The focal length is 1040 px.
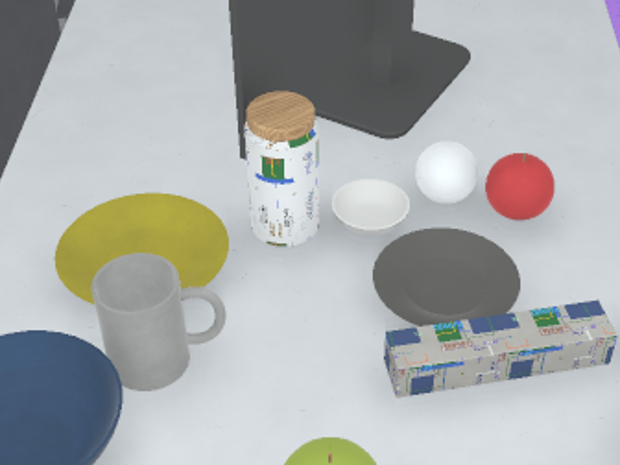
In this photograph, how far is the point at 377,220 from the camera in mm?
1097

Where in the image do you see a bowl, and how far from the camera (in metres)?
[369,205], 1.115 metres

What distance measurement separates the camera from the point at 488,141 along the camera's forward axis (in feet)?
3.95

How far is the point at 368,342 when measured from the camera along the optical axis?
976mm

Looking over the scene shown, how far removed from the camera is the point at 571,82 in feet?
4.24

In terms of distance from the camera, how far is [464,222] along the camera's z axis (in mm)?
1099

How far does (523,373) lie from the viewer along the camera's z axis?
936 mm

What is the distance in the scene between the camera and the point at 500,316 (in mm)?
943
